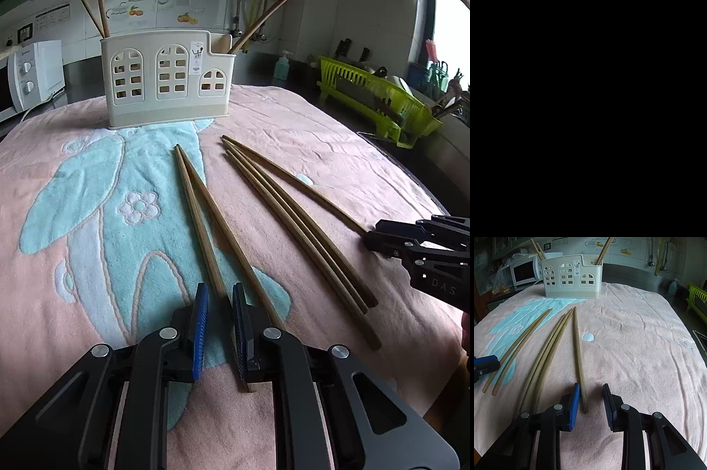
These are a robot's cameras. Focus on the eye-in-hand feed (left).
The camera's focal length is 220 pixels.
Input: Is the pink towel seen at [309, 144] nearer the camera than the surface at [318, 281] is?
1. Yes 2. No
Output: 2. No
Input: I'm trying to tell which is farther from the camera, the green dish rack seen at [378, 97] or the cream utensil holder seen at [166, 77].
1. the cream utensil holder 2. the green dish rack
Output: 2. the green dish rack
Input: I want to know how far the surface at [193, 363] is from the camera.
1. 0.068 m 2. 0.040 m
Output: 1. 0.068 m
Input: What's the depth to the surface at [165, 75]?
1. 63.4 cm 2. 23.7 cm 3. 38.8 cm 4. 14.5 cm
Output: 2. 23.7 cm
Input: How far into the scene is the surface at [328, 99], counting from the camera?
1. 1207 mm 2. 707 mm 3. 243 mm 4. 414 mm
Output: 2. 707 mm
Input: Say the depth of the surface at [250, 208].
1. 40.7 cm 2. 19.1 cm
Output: 2. 19.1 cm
